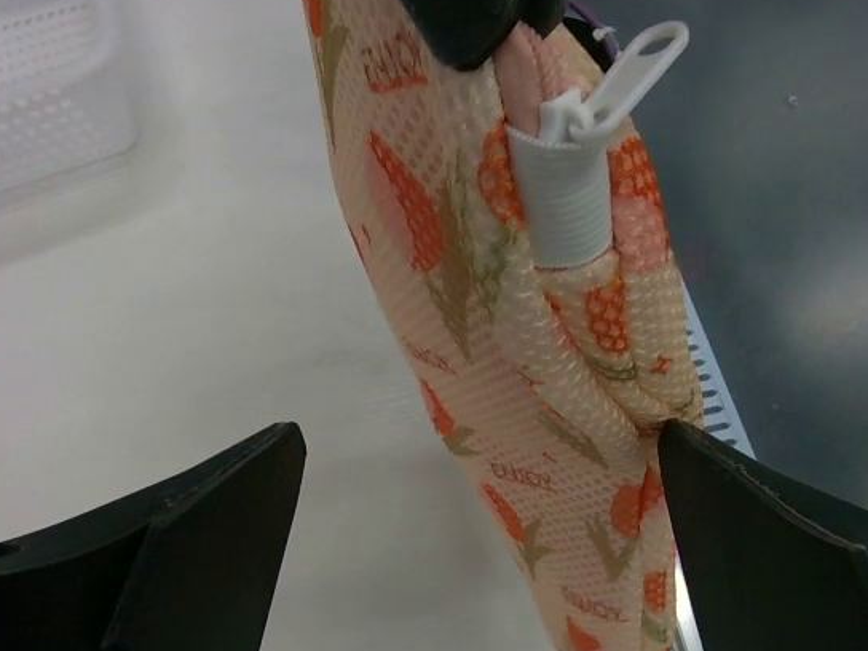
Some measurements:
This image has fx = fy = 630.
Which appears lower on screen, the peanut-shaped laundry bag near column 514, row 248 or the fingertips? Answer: the fingertips
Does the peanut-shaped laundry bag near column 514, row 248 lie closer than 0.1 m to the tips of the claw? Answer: yes
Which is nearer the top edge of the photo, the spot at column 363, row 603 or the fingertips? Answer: the fingertips
